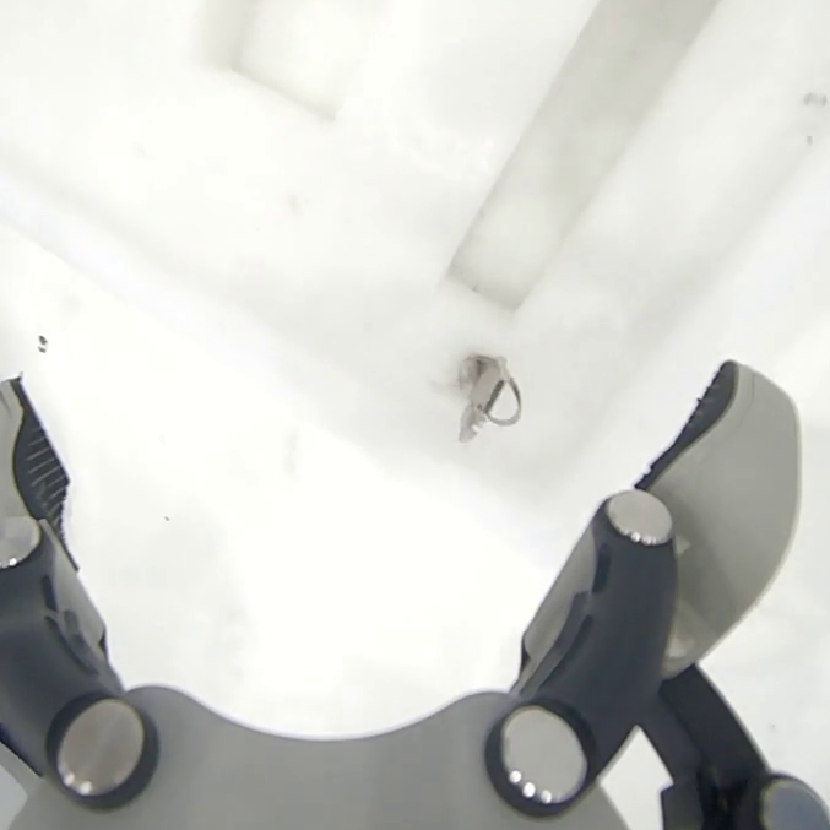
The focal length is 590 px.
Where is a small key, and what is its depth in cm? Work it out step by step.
Location: (484, 392)
Edge pixels: (490, 356), (490, 424)
Apparent size = 424 - 356 = 68 px
True size ~ 2.0 cm
Depth = focal length * true size / apparent size = 590 * 2.0 / 68 = 17.4 cm
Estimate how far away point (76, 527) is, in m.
0.333
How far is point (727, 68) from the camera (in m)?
0.126
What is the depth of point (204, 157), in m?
0.185
